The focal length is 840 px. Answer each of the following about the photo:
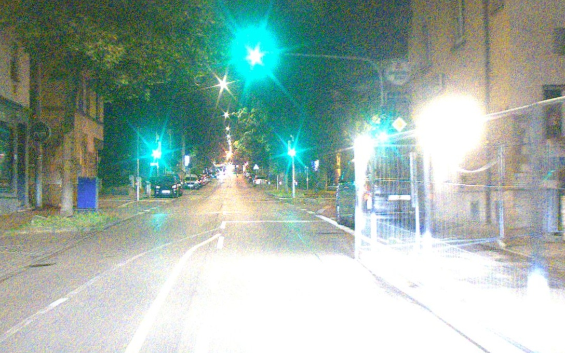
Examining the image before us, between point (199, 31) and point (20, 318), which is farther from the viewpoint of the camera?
point (199, 31)

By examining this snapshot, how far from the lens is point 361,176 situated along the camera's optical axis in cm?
1504

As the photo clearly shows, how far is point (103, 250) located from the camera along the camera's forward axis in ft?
58.8

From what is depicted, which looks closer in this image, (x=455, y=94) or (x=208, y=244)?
(x=208, y=244)

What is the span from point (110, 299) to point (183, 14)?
50.3ft

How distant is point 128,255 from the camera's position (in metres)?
16.6

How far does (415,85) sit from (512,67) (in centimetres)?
1104

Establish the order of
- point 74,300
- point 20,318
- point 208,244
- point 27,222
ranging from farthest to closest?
1. point 27,222
2. point 208,244
3. point 74,300
4. point 20,318

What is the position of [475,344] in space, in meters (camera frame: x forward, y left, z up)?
(7.71, -1.75, -1.46)

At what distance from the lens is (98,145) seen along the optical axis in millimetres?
52810

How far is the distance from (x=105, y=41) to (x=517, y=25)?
10760 millimetres

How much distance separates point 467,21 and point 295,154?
35239mm

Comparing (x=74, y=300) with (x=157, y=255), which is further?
(x=157, y=255)

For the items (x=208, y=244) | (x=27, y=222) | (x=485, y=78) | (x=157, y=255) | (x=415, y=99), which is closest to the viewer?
(x=157, y=255)

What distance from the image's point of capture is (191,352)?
7110 millimetres

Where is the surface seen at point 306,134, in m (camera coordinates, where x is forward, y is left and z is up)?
(59.40, -1.65, 2.82)

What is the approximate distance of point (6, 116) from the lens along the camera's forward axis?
93.7ft

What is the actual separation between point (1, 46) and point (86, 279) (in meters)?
17.8

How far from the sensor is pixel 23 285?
12.3 metres

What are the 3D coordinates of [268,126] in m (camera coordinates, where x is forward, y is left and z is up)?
(58.04, 0.96, 3.28)

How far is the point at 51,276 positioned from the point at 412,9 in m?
22.4

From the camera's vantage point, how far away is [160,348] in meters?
7.35

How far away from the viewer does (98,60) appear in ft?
74.8
